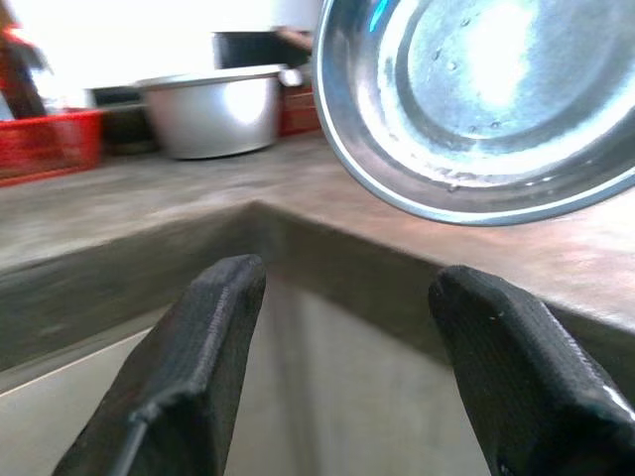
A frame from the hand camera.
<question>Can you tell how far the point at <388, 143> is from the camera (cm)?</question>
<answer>roughly 19.8 centimetres</answer>
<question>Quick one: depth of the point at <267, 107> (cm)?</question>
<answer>roughly 62.4 centimetres</answer>
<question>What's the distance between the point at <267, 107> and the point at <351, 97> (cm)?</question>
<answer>roughly 45.0 centimetres</answer>
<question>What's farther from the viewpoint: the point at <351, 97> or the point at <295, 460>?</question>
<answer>the point at <295, 460></answer>
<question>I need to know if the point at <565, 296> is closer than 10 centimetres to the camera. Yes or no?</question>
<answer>no</answer>
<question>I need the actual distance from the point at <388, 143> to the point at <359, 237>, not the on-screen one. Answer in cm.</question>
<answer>roughly 13.0 centimetres</answer>
